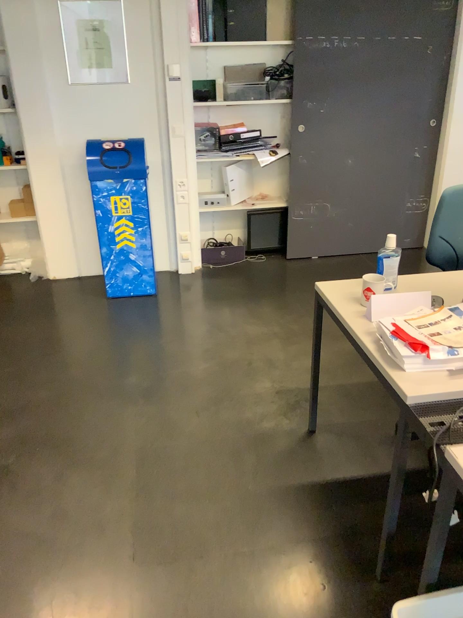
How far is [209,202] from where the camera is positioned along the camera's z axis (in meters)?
4.35

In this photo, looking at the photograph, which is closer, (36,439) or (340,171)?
(36,439)

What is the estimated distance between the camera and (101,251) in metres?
3.67

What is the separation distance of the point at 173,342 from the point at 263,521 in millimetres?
1441

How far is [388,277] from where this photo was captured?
188 cm

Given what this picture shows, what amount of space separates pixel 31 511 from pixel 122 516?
1.17ft

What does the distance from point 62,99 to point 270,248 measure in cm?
204

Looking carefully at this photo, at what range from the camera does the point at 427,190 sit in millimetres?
4344

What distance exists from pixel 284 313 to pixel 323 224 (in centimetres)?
119

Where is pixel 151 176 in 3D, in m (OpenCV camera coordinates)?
(-0.59, -0.95, 3.86)

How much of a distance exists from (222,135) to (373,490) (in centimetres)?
295

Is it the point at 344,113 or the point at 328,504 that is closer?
the point at 328,504

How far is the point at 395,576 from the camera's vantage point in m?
1.68

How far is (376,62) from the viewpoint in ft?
12.6

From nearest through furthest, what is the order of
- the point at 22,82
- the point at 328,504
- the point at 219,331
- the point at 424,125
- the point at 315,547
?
the point at 315,547 → the point at 328,504 → the point at 219,331 → the point at 22,82 → the point at 424,125

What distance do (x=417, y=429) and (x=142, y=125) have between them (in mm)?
3109

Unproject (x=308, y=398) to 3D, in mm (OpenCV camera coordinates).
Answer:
(345, 423, 2264)

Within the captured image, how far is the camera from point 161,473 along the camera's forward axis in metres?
2.14

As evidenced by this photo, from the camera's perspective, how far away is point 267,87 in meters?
3.98

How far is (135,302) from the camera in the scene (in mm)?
3709

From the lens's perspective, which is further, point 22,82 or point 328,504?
point 22,82

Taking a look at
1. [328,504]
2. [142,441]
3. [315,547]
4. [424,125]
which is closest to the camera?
[315,547]

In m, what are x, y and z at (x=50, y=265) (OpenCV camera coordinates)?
(-1.42, -0.29, 4.06)
